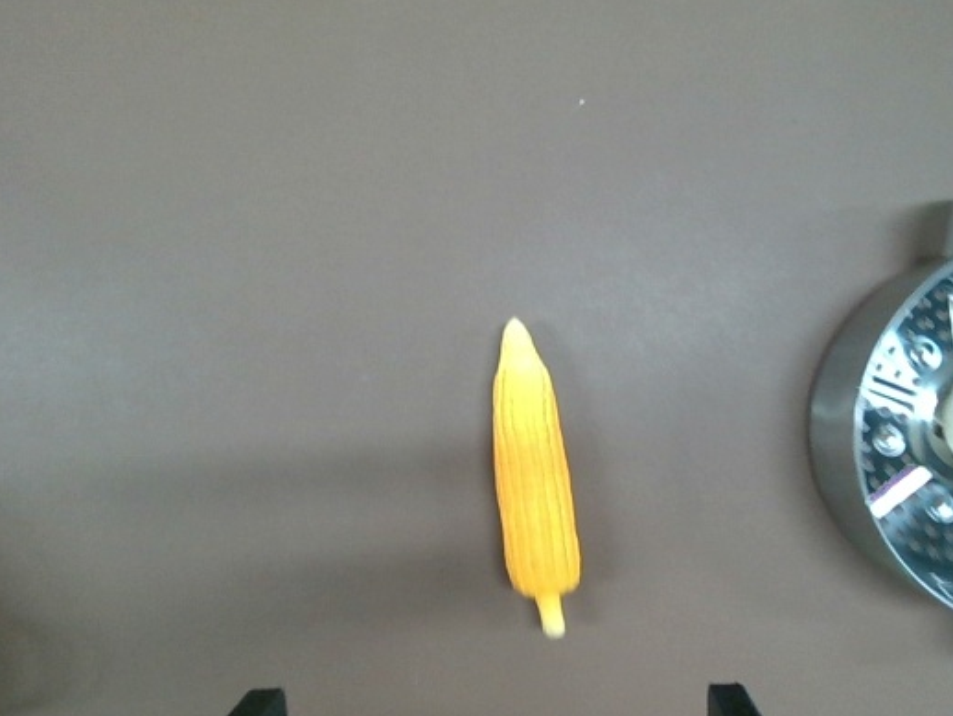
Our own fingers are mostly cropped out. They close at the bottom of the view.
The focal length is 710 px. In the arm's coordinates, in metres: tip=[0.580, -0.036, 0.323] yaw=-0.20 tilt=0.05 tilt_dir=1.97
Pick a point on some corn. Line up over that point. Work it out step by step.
Corn: pixel (539, 543)
Where the gripper would land: (538, 497)
Offset right in the image ≈ 0.000 m
Offset up in the image ≈ -0.030 m
Image right, in the arm's axes = (cos(yaw), sin(yaw)) = (cos(-0.20), sin(-0.20)) = (0.980, -0.199)
Image up, in the arm's axes = (-sin(yaw), cos(yaw)) = (0.199, 0.980)
Move = offset right × image right + offset up × image up = 0.000 × (0.980, -0.199) + (-0.030) × (0.199, 0.980) = (-0.006, -0.029) m
Target = tip + move = (0.580, -0.036) + (-0.006, -0.029) = (0.574, -0.065) m
Distance to move = √((-0.006)² + (-0.029)²) = 0.030 m
Lined up to begin with (within 0.02 m)? 0.030 ≥ 0.02, so no
